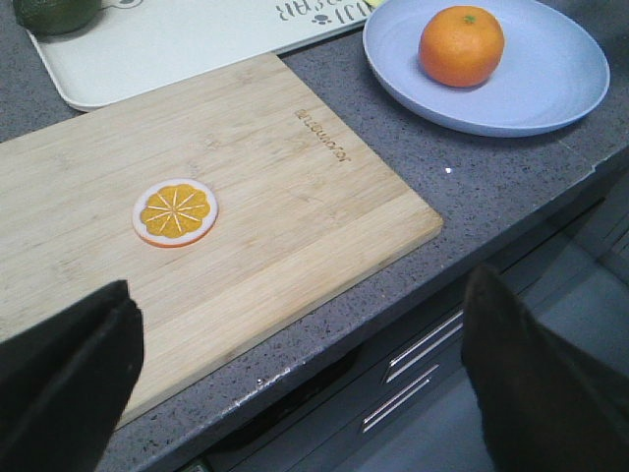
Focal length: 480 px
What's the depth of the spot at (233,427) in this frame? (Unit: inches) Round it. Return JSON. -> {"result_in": 11}
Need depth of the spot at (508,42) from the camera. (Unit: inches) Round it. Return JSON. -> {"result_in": 20}
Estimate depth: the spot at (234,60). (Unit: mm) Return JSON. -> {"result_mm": 467}
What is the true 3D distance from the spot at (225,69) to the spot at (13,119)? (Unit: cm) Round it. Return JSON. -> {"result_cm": 18}
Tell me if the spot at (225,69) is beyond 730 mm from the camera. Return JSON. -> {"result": false}
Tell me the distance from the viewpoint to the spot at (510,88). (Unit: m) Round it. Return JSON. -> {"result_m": 0.45}
